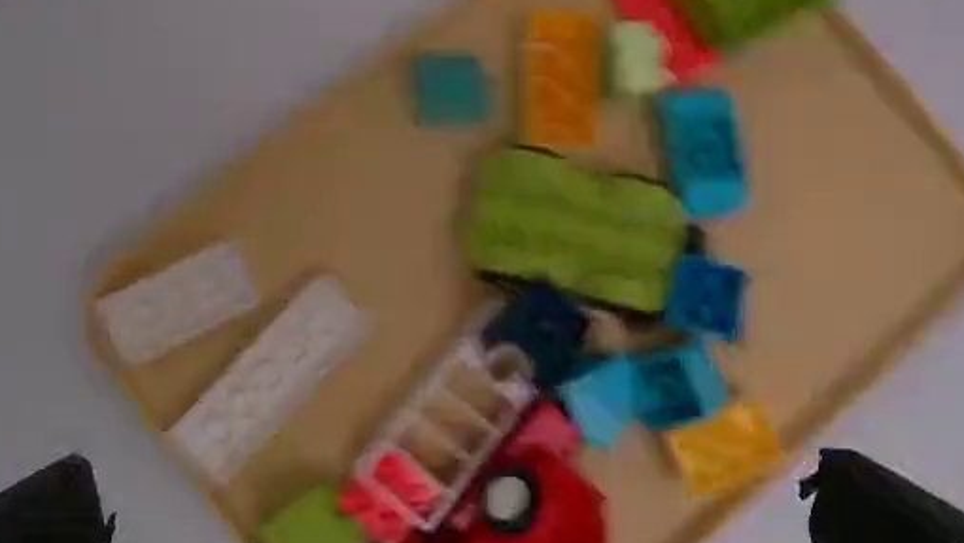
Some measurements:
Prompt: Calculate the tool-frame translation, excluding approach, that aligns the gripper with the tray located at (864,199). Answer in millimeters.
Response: right: 207 and down: 79

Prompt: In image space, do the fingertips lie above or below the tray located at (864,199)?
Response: below

